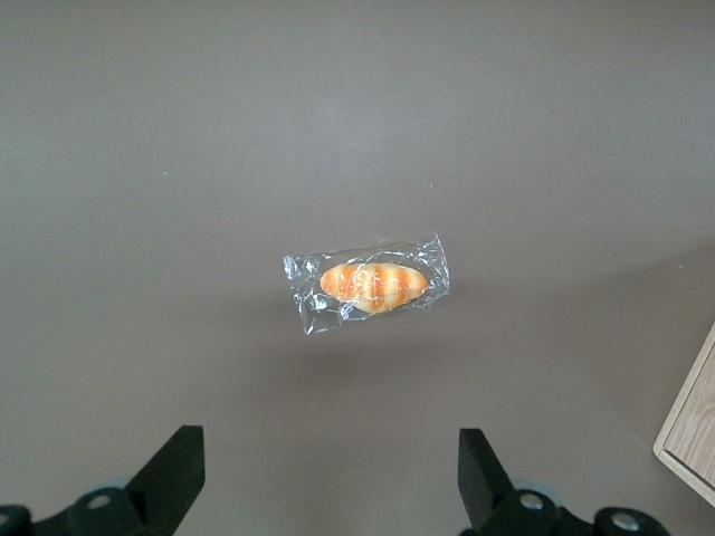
The z-distance from the camera to the spot at (x=203, y=366) is 57.3 cm.
The spot at (x=203, y=366) lies at a distance from the spot at (x=507, y=142) of about 48.7 cm.
In the real scene, the spot at (x=142, y=46) and the spot at (x=178, y=276) are separated by 27.7 cm, point to point.
The distance from the spot at (x=316, y=279) to the spot at (x=294, y=153) is 15.8 cm.
The range from the camera to the spot at (x=370, y=302) is 53.8 cm.
From the look of it, the spot at (x=507, y=142) is 54.0 cm from the camera.
From the look of it, the spot at (x=316, y=279) is 54.5 cm from the camera.
